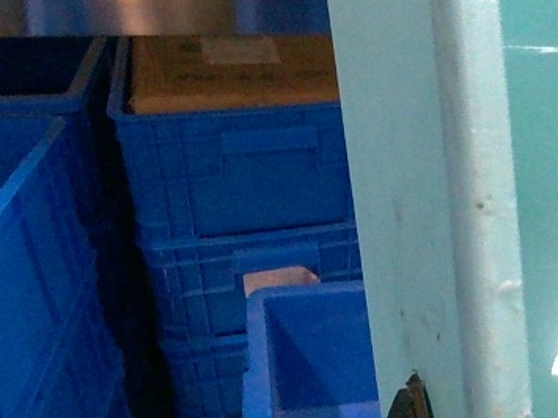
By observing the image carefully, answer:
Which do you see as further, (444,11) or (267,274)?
(267,274)

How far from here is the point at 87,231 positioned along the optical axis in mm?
767

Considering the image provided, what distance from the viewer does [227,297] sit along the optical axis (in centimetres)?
79.5

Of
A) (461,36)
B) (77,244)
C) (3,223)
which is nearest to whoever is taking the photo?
(461,36)

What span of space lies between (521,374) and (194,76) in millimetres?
745

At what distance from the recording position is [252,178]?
2.376 feet

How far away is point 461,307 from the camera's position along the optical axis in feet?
0.20

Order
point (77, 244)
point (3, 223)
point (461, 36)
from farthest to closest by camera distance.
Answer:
point (77, 244)
point (3, 223)
point (461, 36)

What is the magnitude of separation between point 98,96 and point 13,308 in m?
0.30

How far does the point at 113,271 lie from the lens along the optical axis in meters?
0.82

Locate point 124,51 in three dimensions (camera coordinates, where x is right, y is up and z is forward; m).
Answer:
(-0.183, 0.191, 0.833)

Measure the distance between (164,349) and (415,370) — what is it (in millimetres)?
762

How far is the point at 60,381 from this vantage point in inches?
24.95

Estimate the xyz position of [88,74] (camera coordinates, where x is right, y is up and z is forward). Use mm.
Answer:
(-209, 149, 770)

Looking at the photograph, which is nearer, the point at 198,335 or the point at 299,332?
the point at 299,332

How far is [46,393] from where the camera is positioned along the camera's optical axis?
23.54 inches

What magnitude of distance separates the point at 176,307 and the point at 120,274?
95 mm

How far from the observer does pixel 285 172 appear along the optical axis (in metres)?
0.72

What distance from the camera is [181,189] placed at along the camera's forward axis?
723 millimetres

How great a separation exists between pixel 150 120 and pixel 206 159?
0.226 ft

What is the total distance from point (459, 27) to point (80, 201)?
74.4 cm

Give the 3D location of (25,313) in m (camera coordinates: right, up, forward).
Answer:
(-0.214, -0.091, 0.575)
